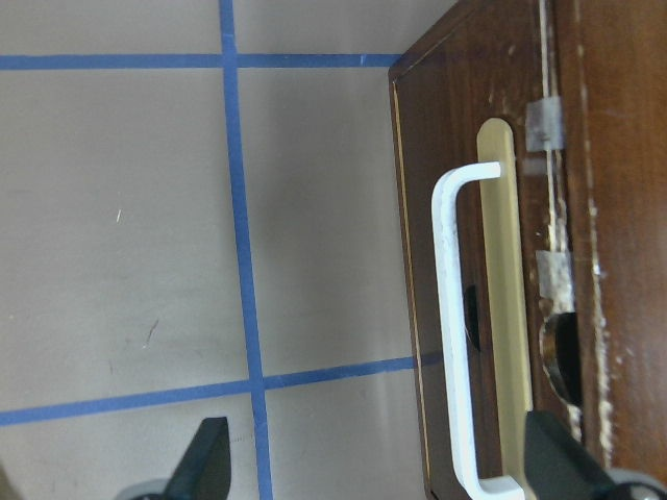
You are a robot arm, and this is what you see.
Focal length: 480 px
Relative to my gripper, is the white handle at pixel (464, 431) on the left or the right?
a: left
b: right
b

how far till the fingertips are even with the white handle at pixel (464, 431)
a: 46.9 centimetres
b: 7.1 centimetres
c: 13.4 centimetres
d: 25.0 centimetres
b

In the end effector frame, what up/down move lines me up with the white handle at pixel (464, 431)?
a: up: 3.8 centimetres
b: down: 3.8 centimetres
b

